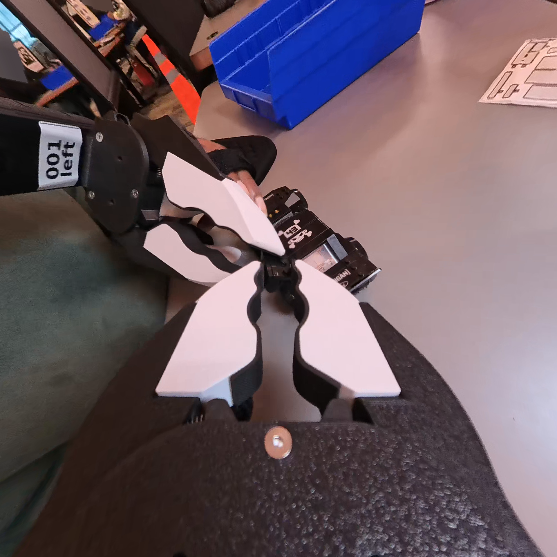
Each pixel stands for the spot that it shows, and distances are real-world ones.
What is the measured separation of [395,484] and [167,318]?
26.9cm

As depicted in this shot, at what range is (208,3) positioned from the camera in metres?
0.693

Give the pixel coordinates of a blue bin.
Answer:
(316, 60)

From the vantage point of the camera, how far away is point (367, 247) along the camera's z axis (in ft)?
0.725

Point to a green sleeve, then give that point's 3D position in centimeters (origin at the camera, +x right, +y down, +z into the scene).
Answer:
(60, 301), at (-17.6, 1.9, 18.9)

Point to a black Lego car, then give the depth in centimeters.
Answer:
[319, 238], 20.1 centimeters

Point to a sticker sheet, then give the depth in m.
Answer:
[530,75], 0.239 m

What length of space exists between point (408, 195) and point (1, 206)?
0.347m

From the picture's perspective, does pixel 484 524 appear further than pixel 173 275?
No

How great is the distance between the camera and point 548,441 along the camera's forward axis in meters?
0.125

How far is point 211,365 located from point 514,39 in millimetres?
498

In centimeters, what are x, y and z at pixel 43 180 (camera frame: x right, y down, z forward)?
(-14.0, -5.8, 14.0)

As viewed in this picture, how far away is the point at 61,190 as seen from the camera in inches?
9.24

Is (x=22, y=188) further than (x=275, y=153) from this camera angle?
No

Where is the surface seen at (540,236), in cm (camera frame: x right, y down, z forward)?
(19.5, -3.1, 17.4)

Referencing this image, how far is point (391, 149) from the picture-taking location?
0.272 metres

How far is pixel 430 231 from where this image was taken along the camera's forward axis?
206mm

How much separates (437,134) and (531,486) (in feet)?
0.994

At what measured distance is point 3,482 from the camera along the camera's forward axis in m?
0.162

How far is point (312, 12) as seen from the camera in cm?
44.1

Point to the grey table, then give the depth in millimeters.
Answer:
(452, 211), 209 millimeters

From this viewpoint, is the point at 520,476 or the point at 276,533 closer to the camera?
the point at 276,533
